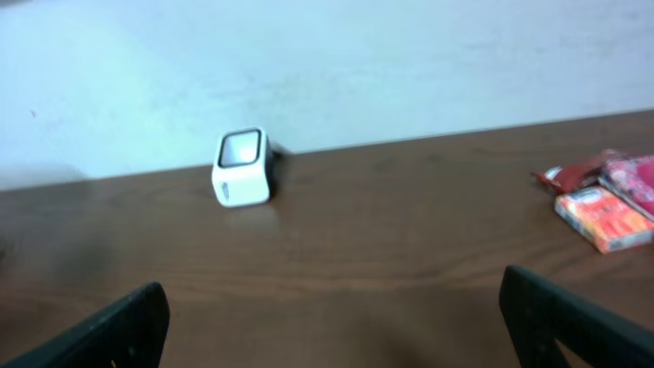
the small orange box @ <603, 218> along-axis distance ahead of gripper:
9.3 inches
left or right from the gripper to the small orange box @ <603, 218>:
right
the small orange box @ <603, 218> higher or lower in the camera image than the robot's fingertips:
higher
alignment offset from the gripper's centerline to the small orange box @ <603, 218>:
right by 11.7 inches / down by 4.3 inches
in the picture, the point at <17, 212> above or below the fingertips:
above
